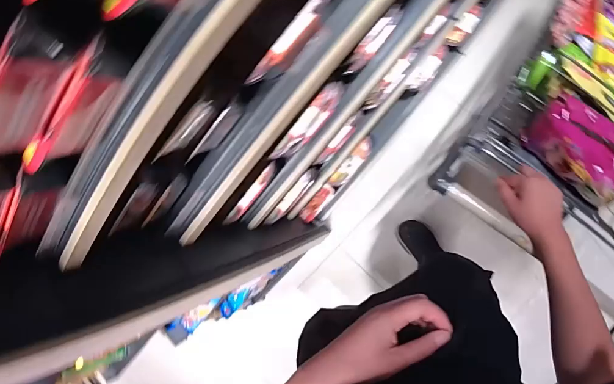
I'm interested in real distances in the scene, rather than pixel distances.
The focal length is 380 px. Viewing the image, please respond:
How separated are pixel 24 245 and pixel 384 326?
0.449 meters

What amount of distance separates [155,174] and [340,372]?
0.397 m

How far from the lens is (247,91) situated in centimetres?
64.7

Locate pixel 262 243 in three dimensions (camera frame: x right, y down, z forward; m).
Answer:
(-0.127, 0.149, 1.077)

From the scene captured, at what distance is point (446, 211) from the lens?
4.768 feet

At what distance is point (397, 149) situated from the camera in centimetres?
142.2

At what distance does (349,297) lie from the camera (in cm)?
160.5

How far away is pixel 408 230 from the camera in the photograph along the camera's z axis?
1.386 m

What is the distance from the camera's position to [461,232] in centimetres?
146.8

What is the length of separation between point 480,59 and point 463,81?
0.380 feet

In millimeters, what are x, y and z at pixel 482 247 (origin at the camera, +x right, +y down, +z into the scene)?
(757, 248, 1488)

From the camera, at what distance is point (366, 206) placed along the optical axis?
1514 mm

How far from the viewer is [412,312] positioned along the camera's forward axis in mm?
394

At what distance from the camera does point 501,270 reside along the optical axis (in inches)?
59.93

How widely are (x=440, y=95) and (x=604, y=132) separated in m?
0.838

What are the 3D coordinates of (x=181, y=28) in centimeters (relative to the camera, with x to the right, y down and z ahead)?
(-13.3, -17.5, 35.9)

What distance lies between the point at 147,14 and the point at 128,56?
0.155ft
